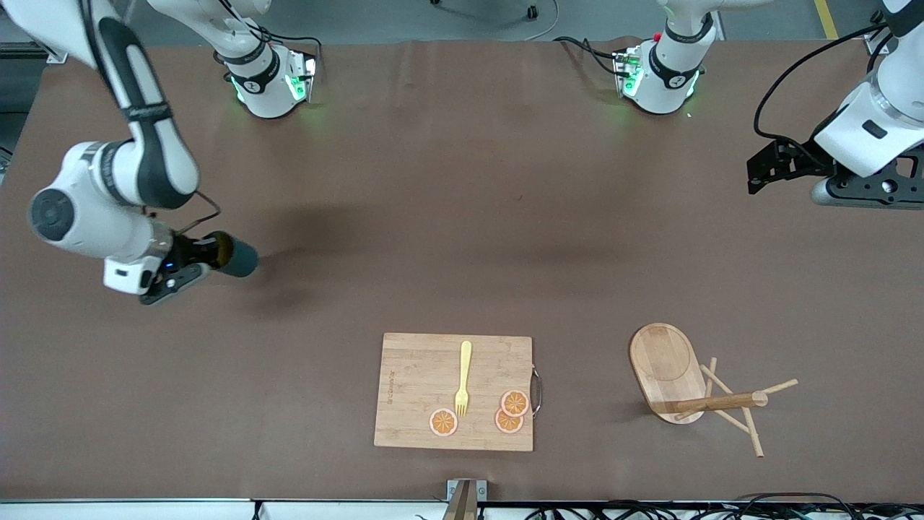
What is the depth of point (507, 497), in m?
0.95
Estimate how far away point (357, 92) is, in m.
1.32
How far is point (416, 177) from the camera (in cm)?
122.7
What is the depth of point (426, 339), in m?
1.06
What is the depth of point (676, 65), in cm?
112.5
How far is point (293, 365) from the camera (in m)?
1.06
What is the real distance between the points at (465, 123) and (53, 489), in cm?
122.1
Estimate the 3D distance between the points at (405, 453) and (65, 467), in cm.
70.4
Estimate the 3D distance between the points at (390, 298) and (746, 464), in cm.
82.7
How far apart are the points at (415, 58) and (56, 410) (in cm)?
120.4
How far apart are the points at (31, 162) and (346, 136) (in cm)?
82.6
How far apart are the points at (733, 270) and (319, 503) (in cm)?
105.4
